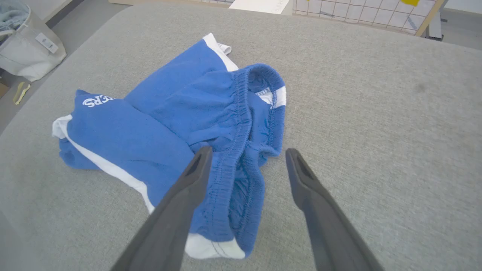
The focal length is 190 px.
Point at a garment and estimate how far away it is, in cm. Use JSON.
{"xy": [205, 102], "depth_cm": 18.4}
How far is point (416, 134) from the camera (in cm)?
17.9
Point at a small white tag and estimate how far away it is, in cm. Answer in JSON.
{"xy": [40, 38], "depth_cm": 99.8}
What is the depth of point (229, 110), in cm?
18.0
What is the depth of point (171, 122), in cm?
19.6
